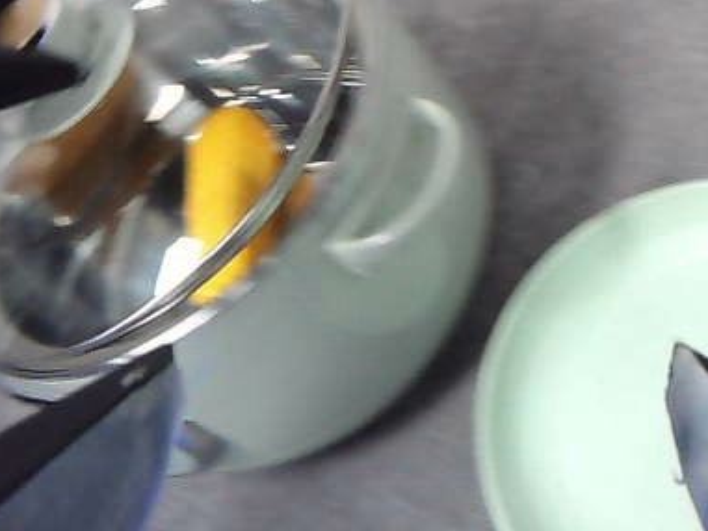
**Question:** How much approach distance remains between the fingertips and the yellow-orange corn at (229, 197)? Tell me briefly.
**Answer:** About 26.6 cm, forward only.

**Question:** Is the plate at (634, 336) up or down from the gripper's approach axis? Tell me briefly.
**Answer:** It's down.

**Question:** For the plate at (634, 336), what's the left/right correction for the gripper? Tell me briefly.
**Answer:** Probably 9.2 cm right.

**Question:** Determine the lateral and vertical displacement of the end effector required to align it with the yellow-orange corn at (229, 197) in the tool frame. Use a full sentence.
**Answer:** It's 9.5 cm left and 7.2 cm down in the gripper's frame.

